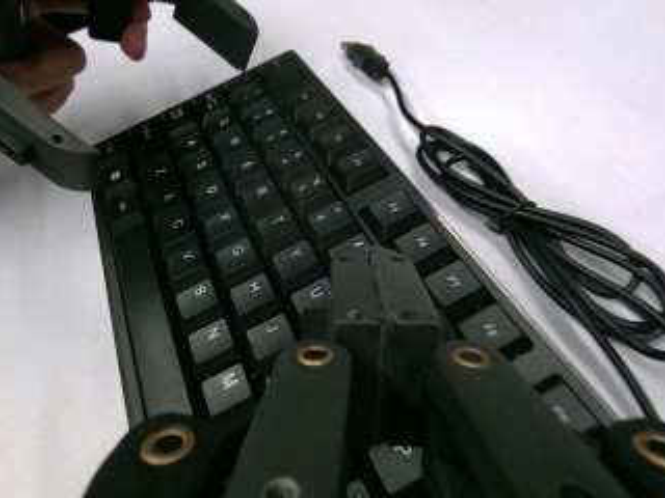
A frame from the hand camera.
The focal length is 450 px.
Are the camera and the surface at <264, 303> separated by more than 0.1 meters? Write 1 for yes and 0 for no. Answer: 1
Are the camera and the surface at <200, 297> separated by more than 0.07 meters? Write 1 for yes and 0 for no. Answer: 1
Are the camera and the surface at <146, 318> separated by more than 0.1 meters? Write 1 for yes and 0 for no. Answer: 1
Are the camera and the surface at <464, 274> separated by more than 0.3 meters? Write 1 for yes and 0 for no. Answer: 0
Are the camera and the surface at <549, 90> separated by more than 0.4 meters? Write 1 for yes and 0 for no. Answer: 0
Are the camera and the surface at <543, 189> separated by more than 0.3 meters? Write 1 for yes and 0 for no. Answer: 0
